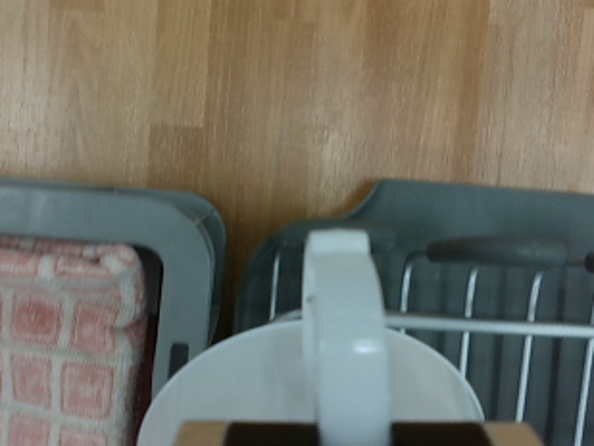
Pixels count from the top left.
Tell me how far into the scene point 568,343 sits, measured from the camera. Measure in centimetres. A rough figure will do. 30
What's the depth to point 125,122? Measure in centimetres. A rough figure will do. 31
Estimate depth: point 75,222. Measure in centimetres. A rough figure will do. 19
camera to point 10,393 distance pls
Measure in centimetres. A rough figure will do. 21
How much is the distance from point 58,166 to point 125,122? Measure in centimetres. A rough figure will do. 4
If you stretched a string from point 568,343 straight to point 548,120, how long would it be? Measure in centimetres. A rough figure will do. 12
